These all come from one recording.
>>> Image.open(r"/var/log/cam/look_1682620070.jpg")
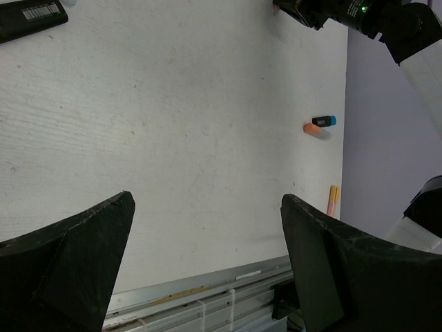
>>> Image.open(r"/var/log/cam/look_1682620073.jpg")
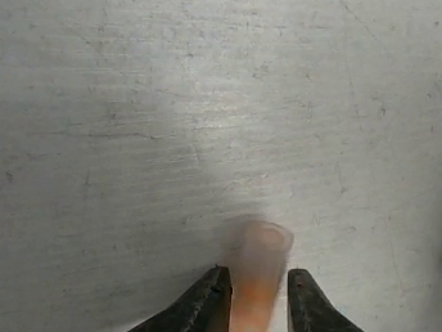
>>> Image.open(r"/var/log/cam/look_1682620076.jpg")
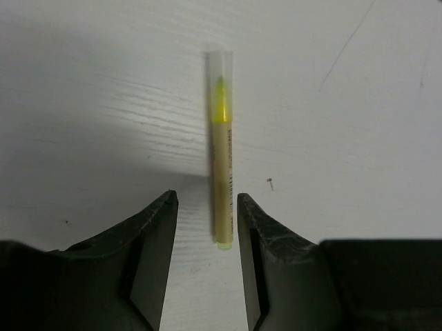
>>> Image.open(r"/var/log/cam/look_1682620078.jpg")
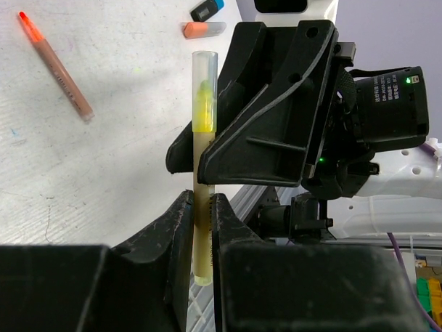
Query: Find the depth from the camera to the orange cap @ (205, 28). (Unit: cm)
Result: approximately 47.0 cm
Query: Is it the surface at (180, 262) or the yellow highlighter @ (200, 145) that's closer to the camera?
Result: the surface at (180, 262)
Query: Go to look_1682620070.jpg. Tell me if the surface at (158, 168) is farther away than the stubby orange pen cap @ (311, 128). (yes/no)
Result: no
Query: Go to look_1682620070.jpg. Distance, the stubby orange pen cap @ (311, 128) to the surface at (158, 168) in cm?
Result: approximately 40.4 cm
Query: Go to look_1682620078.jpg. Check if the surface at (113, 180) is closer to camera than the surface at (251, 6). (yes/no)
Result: yes
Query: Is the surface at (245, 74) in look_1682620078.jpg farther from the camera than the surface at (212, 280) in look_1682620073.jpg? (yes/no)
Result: yes
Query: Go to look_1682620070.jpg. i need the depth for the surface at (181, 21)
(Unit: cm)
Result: approximately 37.1 cm
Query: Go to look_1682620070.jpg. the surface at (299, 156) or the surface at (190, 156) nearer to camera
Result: the surface at (190, 156)
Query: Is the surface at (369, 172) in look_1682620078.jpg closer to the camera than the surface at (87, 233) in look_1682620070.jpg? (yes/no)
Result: no
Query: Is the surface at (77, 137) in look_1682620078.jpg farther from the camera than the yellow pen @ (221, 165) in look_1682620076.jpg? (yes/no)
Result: yes
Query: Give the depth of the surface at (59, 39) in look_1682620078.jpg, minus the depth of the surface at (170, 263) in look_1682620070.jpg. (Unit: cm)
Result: -8.8 cm
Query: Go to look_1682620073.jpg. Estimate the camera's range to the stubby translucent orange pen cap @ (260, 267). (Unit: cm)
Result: approximately 15.1 cm
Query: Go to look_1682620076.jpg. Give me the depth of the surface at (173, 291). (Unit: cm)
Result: approximately 17.2 cm
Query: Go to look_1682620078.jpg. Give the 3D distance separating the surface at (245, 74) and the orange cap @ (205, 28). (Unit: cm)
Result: approximately 33.4 cm
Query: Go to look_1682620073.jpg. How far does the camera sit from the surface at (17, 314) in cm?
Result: approximately 13.2 cm
